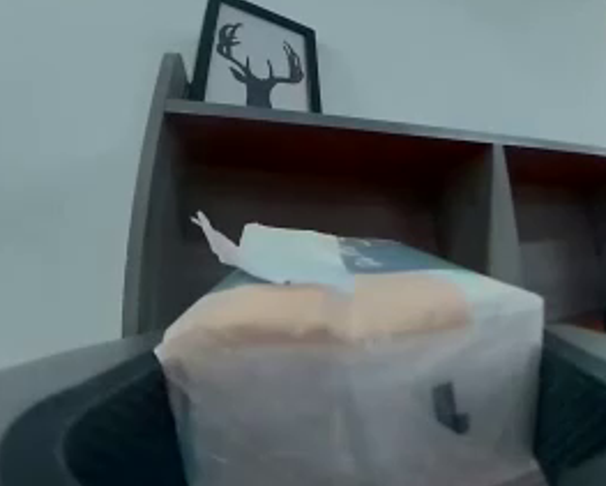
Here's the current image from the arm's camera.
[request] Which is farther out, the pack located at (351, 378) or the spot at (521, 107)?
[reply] My answer is the spot at (521, 107).
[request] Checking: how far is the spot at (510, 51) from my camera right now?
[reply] Estimated at 48.1 cm.
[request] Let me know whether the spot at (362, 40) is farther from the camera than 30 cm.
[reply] Yes
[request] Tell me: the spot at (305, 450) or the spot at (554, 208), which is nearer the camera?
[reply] It looks like the spot at (305, 450) is nearer.
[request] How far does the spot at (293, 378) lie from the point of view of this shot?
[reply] Roughly 9.1 cm from the viewpoint.
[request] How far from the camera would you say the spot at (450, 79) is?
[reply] 45.3 cm.
